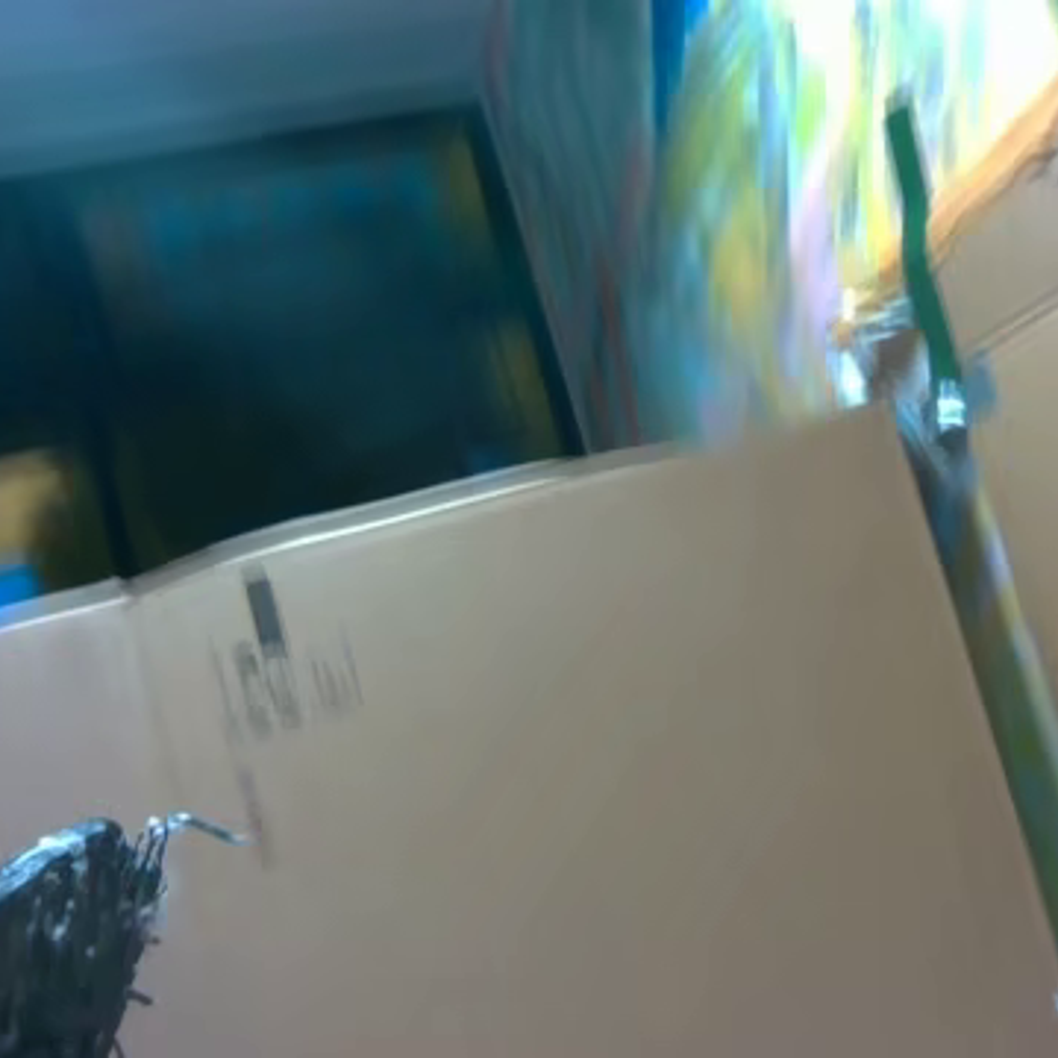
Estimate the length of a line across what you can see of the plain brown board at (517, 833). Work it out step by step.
Actual span ≈ 66.2 cm
Endpoints: (194, 906), (983, 729)
Span in pixels = √((983 - 194)² + (906 - 729)²) = 809 px
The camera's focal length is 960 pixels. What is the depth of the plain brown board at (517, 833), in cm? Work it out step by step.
Depth = focal length × actual span / span in pixels = 960 × 66.2 / 809 = 78.6 cm
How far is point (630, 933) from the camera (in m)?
0.766
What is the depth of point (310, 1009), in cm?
72.6
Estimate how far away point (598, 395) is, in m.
2.255
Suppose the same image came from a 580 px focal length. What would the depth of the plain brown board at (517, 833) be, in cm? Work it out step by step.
Depth = focal length × actual span / span in pixels = 580 × 66.2 / 809 = 47.5 cm
